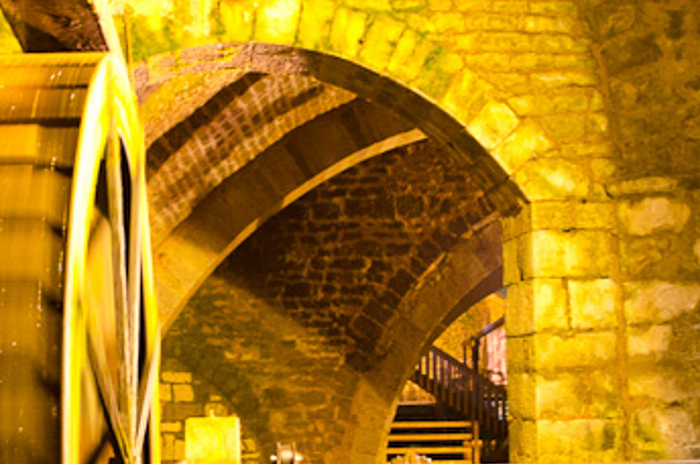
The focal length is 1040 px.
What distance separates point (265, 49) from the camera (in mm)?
6088

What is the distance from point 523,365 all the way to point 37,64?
3627mm

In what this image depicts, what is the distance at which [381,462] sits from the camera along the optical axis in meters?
11.4

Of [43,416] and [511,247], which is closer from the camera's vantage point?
[43,416]

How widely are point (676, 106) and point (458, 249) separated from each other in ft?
18.5

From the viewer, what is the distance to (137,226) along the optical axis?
4.56m

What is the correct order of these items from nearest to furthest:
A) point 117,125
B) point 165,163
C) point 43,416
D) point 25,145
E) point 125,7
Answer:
point 43,416, point 25,145, point 117,125, point 125,7, point 165,163

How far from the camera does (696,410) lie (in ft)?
20.0

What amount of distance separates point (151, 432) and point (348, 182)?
702 cm

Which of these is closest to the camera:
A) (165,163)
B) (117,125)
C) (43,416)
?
(43,416)

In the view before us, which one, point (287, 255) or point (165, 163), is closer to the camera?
point (165, 163)

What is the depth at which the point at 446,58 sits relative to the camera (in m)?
6.17

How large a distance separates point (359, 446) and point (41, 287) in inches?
336

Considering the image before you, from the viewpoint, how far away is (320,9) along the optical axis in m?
6.05

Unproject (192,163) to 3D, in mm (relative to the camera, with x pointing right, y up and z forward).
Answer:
(-1426, 609, 9302)

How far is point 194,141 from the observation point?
30.0 feet

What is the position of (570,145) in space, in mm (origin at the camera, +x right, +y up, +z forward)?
(1257, 486, 6309)

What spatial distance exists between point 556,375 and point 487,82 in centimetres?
174

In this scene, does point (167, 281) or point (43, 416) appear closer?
point (43, 416)

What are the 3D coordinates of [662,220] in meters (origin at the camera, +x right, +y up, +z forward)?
(1.77, 0.05, 6.25)

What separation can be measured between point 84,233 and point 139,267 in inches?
50.6

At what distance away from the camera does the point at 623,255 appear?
627 cm

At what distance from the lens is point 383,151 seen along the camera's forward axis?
10.7m
